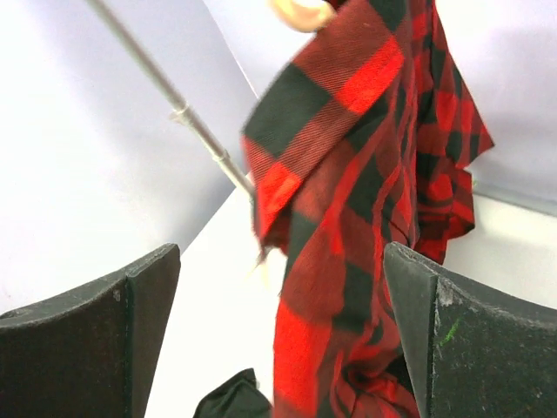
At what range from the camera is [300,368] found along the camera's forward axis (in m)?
0.156

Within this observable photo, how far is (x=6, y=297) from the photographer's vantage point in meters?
0.611

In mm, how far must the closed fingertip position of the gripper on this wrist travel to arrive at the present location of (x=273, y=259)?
557

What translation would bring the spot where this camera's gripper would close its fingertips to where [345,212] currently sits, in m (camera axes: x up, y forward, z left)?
(0.017, 0.015, -0.030)

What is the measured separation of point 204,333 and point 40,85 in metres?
0.518

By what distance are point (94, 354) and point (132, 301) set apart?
22 millimetres

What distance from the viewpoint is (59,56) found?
0.548 meters

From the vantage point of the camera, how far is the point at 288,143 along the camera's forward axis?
0.150 metres

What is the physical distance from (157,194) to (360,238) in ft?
2.204

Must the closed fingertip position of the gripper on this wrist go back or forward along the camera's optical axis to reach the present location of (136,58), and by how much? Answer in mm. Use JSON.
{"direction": "forward", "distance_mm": 229}

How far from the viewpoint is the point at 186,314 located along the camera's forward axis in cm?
71.6

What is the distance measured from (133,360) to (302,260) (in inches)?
2.97

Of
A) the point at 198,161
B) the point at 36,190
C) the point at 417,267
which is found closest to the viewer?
the point at 417,267

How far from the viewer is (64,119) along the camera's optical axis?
58.4cm

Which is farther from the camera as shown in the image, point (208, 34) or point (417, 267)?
point (208, 34)

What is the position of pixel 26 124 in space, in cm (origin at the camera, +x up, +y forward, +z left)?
(14.5, 54.7, 41.8)

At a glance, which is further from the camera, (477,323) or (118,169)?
(118,169)

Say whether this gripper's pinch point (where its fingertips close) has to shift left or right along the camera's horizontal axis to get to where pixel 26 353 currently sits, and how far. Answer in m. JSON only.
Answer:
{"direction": "left", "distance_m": 0.045}

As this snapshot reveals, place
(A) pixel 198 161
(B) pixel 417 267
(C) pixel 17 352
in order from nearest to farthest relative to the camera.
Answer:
1. (C) pixel 17 352
2. (B) pixel 417 267
3. (A) pixel 198 161

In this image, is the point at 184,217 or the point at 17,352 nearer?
the point at 17,352

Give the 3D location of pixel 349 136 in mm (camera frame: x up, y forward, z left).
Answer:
(34, 152, -29)

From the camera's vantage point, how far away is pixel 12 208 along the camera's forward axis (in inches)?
22.55

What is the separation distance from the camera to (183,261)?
0.806 m

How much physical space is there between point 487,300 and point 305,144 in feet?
0.303

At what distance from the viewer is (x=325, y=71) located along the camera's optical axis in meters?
0.145

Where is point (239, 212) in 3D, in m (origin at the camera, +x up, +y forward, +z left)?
(0.002, 0.815, 0.106)

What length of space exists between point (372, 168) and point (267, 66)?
0.651 m
